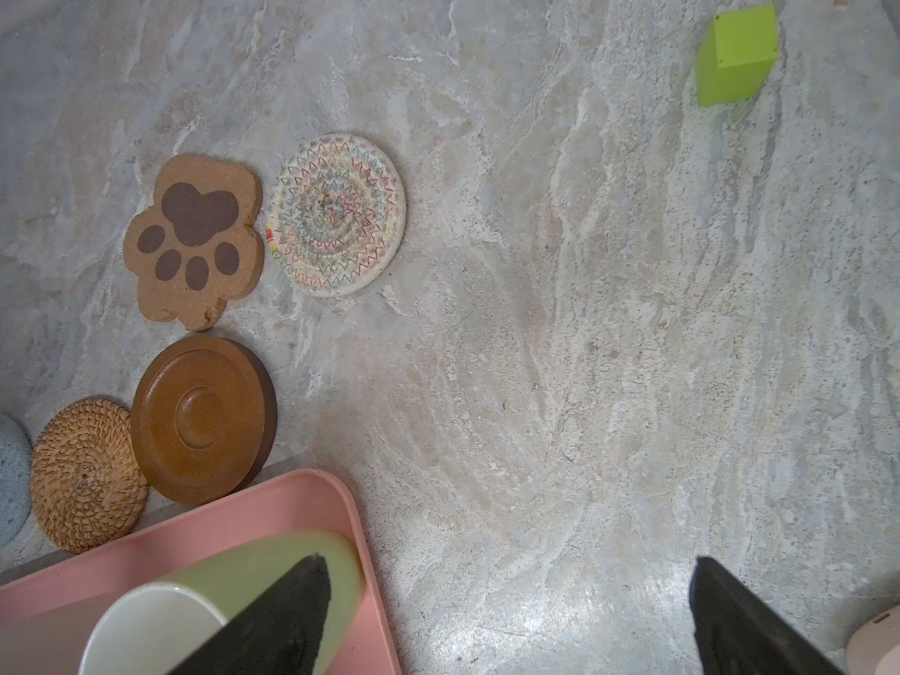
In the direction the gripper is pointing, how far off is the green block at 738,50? 19.1 centimeters
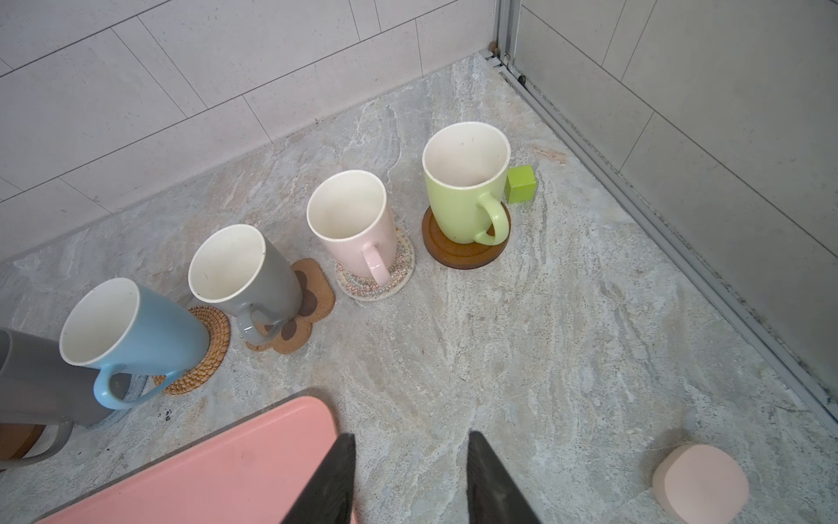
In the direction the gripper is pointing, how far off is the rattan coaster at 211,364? 21.5 centimeters
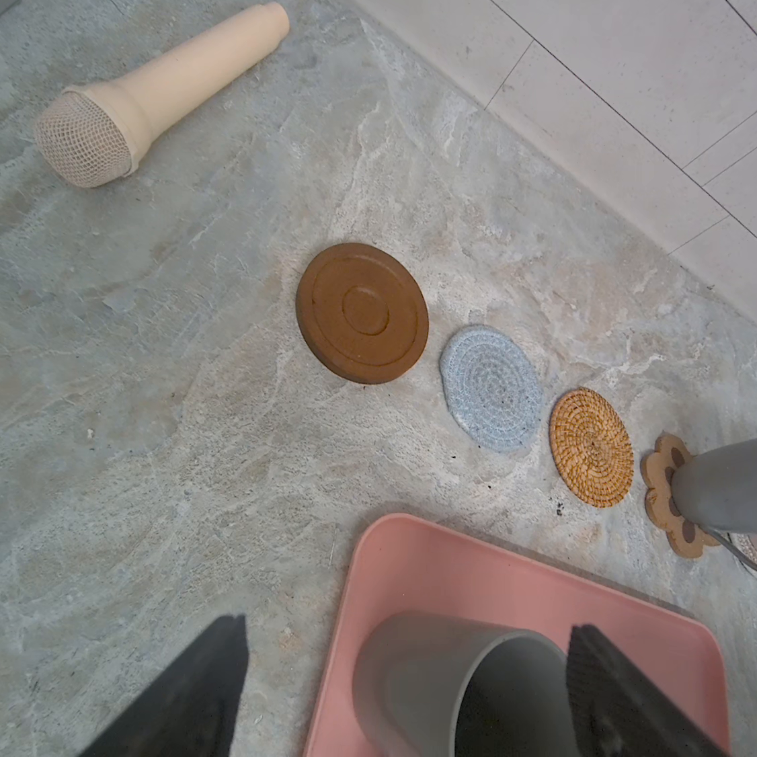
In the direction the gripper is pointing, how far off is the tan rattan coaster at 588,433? 30.2 centimeters
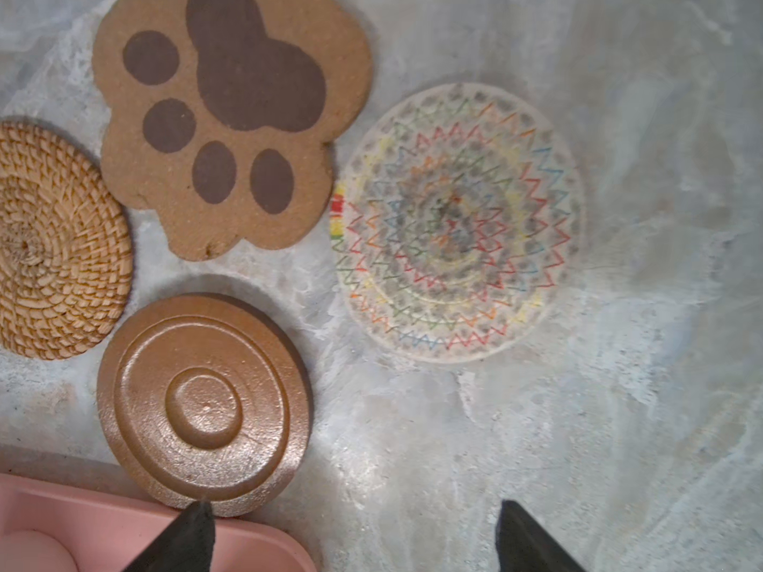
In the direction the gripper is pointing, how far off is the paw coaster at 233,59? 12.1 centimeters
